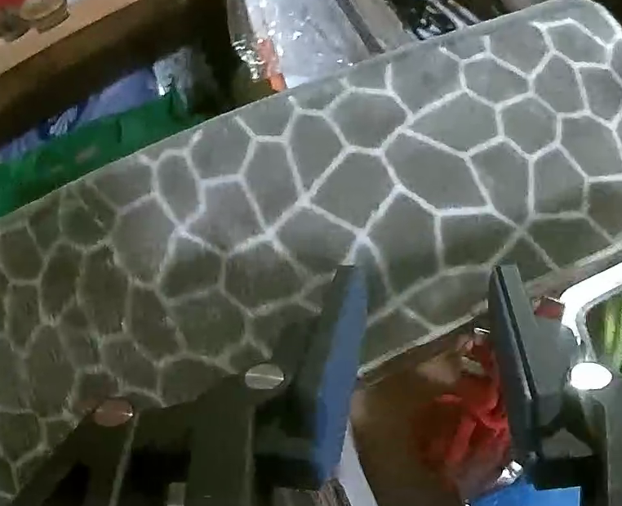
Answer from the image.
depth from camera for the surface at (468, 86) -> about 22.0 cm
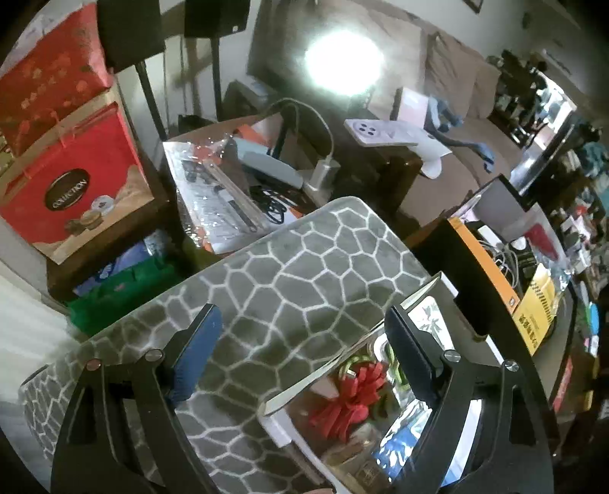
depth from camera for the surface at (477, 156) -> about 81.2 cm
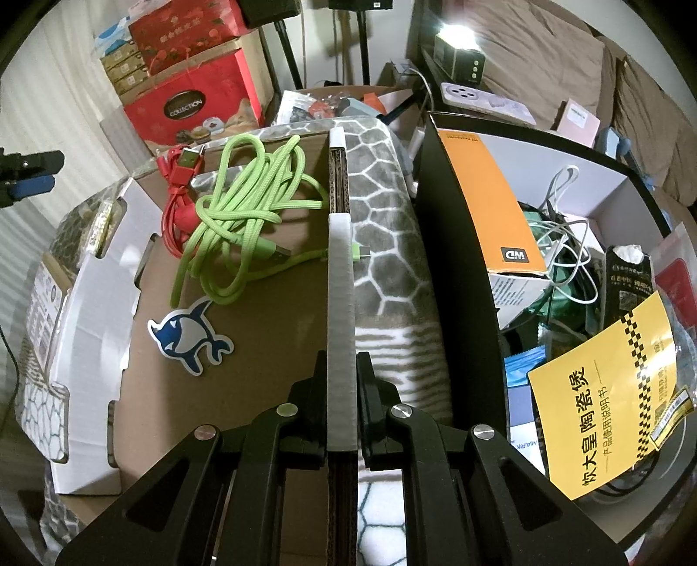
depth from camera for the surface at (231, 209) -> about 14.0 cm
